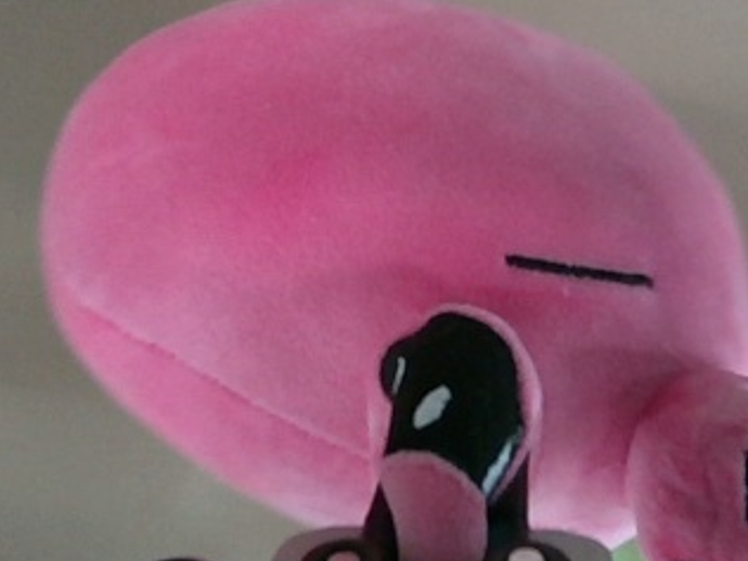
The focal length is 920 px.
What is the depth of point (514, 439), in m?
0.144
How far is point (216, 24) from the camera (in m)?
0.203
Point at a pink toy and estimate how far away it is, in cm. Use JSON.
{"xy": [356, 218], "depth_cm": 18.5}
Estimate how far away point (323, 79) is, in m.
0.194
